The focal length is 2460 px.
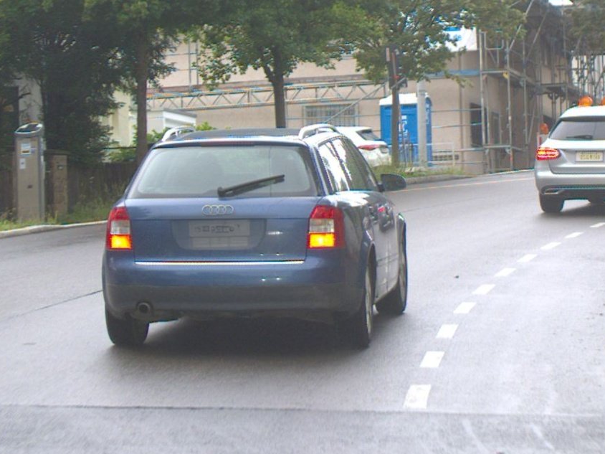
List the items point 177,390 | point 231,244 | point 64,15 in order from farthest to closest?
1. point 64,15
2. point 231,244
3. point 177,390

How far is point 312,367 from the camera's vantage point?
14.8 metres

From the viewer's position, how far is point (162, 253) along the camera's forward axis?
49.0ft

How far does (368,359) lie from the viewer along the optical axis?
15.1 m

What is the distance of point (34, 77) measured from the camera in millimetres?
40709

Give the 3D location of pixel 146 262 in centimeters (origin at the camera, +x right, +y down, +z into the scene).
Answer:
(-95, 22, 1501)

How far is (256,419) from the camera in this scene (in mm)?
12129

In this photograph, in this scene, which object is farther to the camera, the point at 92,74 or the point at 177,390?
the point at 92,74

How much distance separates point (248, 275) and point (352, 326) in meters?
0.97

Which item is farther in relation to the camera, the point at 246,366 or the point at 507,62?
the point at 507,62

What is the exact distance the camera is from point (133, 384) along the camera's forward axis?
1367cm

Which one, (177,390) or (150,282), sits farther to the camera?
(150,282)

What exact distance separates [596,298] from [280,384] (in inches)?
227

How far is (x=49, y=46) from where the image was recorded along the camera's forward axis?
41.1 metres

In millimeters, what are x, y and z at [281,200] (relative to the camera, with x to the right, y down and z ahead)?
(-129, -160, 14961)

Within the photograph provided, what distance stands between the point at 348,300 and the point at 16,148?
94.9 feet

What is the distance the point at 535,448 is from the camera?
11258 mm

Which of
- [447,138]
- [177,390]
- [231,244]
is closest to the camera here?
[177,390]

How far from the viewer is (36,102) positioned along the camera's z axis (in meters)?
47.2

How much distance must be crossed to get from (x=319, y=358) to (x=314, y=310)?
0.44 meters

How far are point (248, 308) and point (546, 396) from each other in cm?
243

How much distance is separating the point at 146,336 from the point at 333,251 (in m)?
1.53

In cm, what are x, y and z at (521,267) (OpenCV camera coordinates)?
(206, 38, 2334)
